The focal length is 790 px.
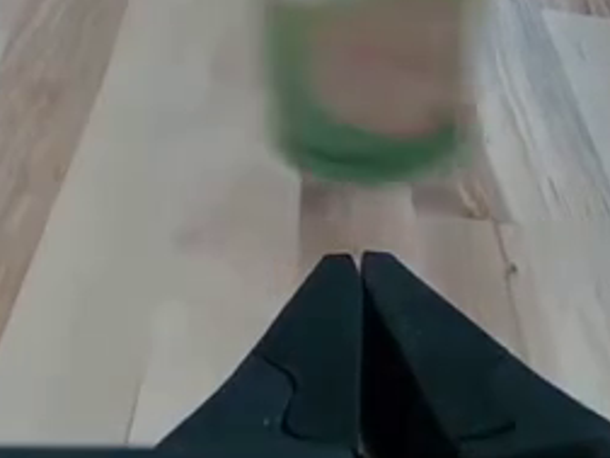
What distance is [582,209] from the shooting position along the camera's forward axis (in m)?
0.324

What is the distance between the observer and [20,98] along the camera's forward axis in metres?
0.320

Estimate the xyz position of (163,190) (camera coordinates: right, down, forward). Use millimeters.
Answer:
(-54, -15, 294)

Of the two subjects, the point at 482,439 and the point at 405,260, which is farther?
the point at 405,260

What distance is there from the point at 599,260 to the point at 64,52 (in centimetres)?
24.2

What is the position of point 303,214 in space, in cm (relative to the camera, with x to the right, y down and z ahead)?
(-0.1, -0.6, 29.8)

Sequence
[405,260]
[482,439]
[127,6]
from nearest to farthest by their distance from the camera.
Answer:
[482,439] → [405,260] → [127,6]

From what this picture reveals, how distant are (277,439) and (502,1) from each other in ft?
1.413

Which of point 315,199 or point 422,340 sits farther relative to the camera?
point 315,199

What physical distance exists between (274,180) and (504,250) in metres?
0.091

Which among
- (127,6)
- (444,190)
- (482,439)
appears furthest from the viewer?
(127,6)

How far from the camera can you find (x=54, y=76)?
334 millimetres

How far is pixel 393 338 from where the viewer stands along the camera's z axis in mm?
80

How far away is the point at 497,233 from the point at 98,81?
17.9cm

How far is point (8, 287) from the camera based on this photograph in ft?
0.823

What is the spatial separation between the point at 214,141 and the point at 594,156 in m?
0.168

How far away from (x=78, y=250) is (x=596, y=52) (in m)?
0.297

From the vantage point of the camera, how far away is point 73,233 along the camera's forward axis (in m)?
0.272

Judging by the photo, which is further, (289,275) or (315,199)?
(315,199)

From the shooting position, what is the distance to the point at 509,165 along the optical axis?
339 mm

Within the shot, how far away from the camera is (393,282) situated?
9.5 cm

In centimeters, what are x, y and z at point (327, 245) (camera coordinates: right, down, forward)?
(0.8, 0.6, 28.7)

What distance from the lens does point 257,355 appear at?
0.247 ft
